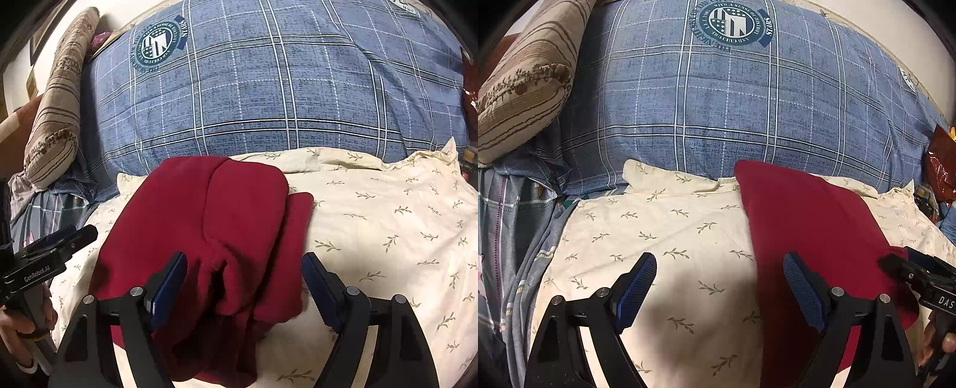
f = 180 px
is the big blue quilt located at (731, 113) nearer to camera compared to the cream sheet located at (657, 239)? No
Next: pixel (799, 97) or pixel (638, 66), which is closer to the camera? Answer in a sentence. That would be pixel (638, 66).
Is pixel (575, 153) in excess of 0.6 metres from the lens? No
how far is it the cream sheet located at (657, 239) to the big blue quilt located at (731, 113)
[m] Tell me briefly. Looks like 0.221 metres.
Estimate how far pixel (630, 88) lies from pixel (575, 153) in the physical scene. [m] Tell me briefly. About 0.164 metres, straight-line.
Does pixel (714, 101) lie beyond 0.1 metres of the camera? Yes
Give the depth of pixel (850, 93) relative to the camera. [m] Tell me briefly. Roughly 0.259 metres from the viewpoint.
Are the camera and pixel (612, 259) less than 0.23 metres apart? Yes
